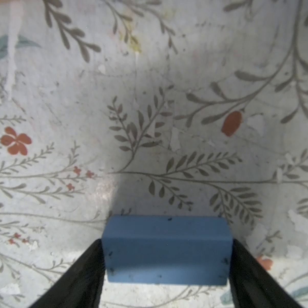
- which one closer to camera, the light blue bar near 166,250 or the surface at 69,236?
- The light blue bar near 166,250.
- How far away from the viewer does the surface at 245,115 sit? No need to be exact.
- Roughly 7 cm.
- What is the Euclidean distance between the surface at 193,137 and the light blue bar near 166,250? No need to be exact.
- Roughly 5 cm.
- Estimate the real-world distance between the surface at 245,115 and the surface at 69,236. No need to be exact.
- Roughly 11 cm.
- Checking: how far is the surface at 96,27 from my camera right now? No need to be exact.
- Roughly 7 cm.
